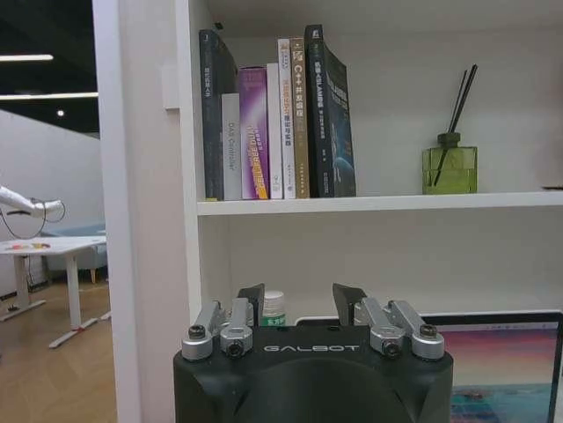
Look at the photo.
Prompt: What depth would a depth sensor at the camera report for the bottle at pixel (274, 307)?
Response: 51.3 centimeters

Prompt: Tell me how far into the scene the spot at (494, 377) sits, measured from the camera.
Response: 39.3 centimeters

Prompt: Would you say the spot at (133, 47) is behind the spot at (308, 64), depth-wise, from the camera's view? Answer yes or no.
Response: yes

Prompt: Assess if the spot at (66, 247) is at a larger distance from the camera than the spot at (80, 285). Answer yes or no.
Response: no

